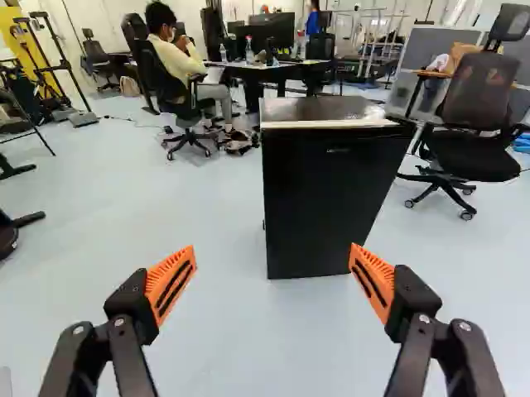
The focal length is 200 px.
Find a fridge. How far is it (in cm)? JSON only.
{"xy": [331, 199], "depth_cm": 72.6}
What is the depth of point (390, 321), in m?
0.118
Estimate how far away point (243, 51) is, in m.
2.228
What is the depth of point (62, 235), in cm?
133.0
